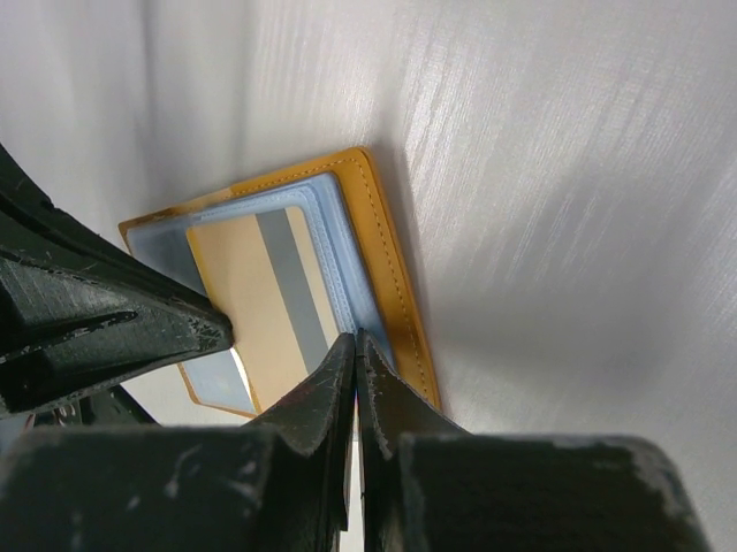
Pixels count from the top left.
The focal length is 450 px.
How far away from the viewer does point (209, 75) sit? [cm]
16.4
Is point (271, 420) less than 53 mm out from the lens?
No.
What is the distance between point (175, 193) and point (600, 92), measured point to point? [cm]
17.1
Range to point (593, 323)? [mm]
110
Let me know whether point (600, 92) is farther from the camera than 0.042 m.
Yes.
